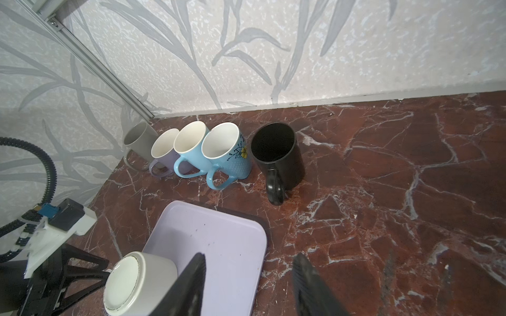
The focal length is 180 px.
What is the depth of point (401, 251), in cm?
23.6
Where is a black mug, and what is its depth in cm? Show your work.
Location: (275, 146)
Edge pixels: (266, 124), (290, 189)
Size in the image = √((290 − 266)² + (189 − 124)²) = 69 px
Real size ≈ 12.2 cm
Depth = focal length × real size ÷ size in the image = 180 × 12.2 ÷ 69 = 31.8 cm
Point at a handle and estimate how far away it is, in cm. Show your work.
Location: (275, 187)
Edge pixels: (275, 169), (275, 205)
Size in the image = 205 − 169 = 36 px
Real size ≈ 5.6 cm
Depth = focal length × real size ÷ size in the image = 180 × 5.6 ÷ 36 = 28.0 cm
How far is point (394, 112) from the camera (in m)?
0.340
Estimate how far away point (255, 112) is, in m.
0.506
